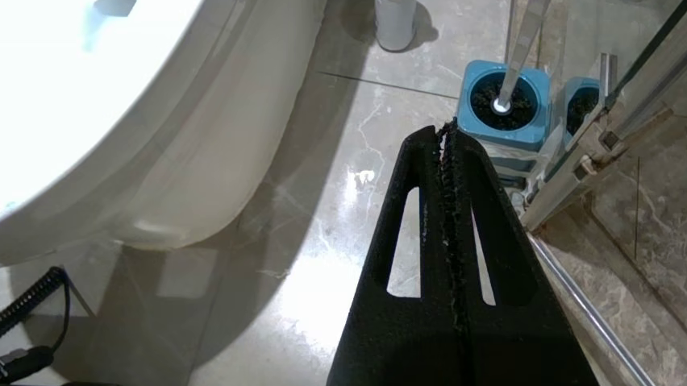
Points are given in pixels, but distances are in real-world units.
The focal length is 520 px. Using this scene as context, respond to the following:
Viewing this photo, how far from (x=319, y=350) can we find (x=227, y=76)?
36.3 centimetres

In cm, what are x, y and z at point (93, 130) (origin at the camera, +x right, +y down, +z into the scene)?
(-16.1, -4.1, 34.4)

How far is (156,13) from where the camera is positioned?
1.230 feet

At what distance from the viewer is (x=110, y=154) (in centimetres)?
36.3

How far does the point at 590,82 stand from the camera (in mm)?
441

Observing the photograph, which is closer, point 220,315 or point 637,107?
point 637,107

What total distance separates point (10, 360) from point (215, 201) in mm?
262

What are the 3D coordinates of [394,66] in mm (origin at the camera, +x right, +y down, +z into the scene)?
(81, -199, 797)

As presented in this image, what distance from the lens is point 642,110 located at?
347mm

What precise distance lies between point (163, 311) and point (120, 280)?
0.252 ft

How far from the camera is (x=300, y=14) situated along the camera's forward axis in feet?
2.46

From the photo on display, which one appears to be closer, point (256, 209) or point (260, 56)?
point (260, 56)

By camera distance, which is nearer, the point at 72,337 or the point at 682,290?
the point at 682,290

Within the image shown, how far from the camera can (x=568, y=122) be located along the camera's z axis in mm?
484

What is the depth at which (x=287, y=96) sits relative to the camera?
0.77 metres

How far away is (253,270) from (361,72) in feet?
1.11

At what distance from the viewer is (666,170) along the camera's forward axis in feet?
2.23
